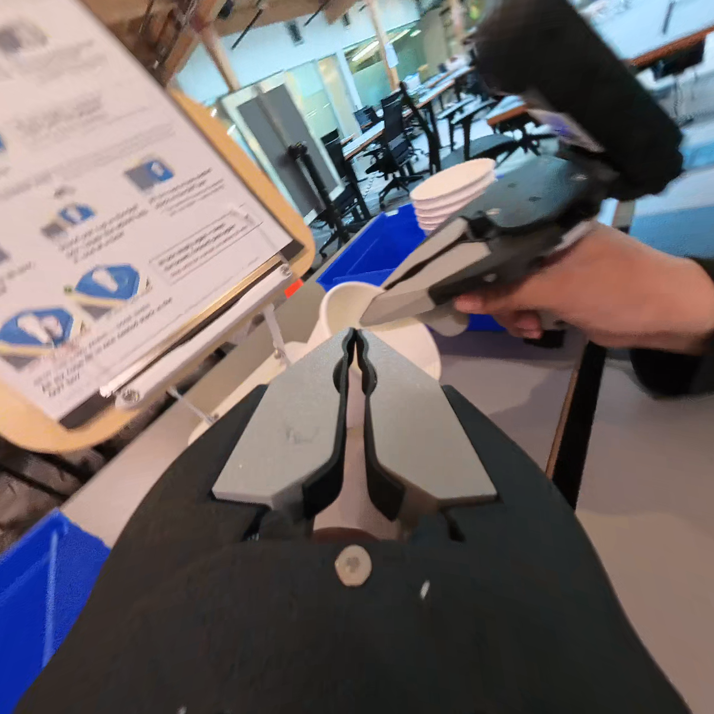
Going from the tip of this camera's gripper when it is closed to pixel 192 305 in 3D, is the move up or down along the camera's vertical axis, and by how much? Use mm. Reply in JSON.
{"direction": "up", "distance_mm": 36}

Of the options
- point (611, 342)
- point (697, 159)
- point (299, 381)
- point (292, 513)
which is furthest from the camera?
point (697, 159)

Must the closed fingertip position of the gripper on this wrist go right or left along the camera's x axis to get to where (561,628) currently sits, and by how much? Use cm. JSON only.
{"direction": "right", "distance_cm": 3.0}

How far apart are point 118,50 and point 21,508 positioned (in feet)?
10.30

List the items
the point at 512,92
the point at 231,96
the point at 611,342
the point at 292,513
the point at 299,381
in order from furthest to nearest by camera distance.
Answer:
the point at 231,96 → the point at 611,342 → the point at 512,92 → the point at 299,381 → the point at 292,513

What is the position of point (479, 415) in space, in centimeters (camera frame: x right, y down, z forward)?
(3.5, 1.7, 8.5)

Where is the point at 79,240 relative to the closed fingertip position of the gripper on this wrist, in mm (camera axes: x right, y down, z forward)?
(-244, -88, 111)

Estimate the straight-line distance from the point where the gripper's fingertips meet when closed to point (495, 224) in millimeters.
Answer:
103

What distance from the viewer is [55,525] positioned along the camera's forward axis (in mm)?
262

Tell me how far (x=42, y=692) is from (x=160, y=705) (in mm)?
19

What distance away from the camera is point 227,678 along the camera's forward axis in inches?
1.53

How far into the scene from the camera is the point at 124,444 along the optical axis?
2174 mm

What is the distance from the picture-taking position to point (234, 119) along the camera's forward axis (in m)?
0.65

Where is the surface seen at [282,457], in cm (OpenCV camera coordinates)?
(-1.8, 2.4, 7.2)

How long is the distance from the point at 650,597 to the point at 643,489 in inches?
2.34

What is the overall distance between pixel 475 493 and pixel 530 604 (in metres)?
0.02

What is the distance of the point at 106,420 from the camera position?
0.26m

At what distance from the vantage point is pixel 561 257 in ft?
0.57

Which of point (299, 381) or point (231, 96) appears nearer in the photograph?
point (299, 381)

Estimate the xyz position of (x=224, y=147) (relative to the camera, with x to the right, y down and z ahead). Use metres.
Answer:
(-0.150, -0.237, 0.339)

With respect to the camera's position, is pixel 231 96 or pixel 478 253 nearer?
pixel 478 253

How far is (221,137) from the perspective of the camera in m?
0.34

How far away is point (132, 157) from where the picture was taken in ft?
0.96

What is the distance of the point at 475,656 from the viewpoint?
0.134ft

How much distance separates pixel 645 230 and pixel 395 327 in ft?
1.19

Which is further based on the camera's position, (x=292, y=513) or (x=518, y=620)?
(x=292, y=513)

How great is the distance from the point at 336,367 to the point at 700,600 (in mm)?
217
